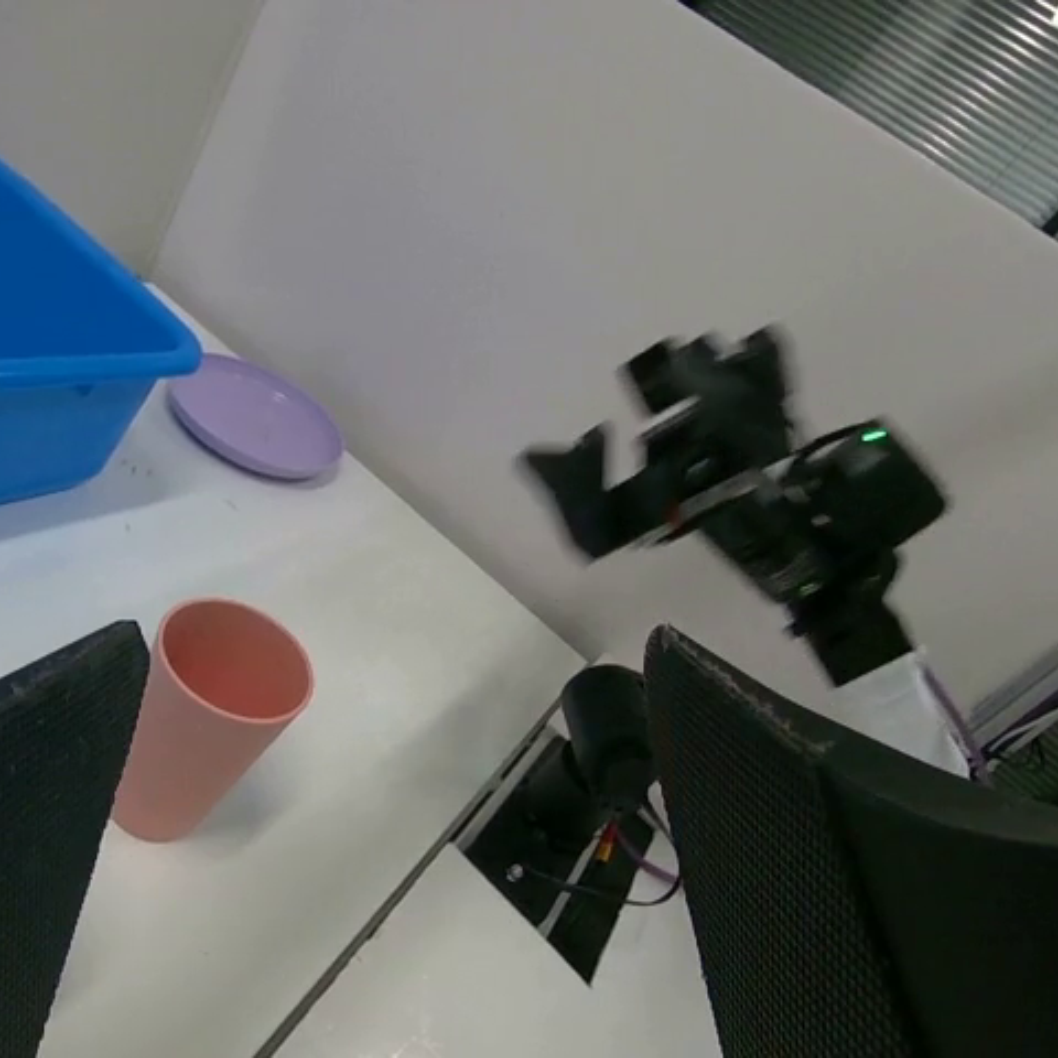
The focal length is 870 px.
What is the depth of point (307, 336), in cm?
101.1
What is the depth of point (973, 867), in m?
0.058
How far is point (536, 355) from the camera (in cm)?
89.2
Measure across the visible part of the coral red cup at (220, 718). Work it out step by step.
Physical size ≈ 13.1 cm
Edge pixels: (192, 831), (248, 607)
Size in the image = √((248 − 192)² + (831 − 607)²) = 231 px
